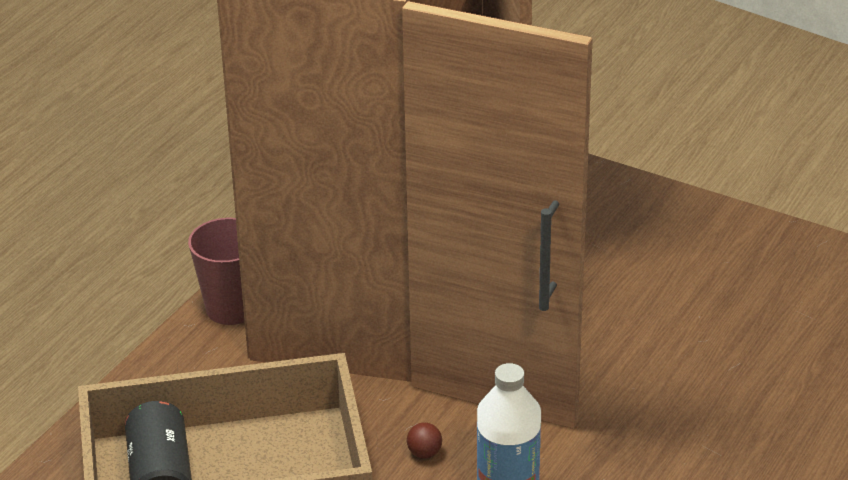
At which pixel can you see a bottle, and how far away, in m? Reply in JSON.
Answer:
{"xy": [508, 429], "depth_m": 2.181}

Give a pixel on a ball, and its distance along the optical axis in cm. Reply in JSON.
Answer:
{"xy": [424, 440], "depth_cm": 230.6}

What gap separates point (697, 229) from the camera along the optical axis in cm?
266.7

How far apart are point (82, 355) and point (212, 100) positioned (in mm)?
887

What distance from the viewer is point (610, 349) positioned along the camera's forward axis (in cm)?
247.9

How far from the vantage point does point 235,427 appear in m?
2.374

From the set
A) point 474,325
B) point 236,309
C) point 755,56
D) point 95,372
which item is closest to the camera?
point 474,325

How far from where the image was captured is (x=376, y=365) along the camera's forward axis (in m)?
2.434

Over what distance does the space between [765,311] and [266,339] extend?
605 millimetres

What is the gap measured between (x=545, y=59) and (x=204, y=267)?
57.7 cm

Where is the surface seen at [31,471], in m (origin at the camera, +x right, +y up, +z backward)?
(-0.437, -0.258, -2.325)

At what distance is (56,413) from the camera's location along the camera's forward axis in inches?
148.44

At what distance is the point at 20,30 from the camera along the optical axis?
4849 mm

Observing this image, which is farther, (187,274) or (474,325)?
(187,274)

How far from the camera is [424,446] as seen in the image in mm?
2307

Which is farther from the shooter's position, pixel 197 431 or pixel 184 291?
pixel 184 291

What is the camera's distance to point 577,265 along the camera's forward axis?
222.6 centimetres

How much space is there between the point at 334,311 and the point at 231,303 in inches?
6.45

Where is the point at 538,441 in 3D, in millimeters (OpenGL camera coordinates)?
(122, -214, -2216)
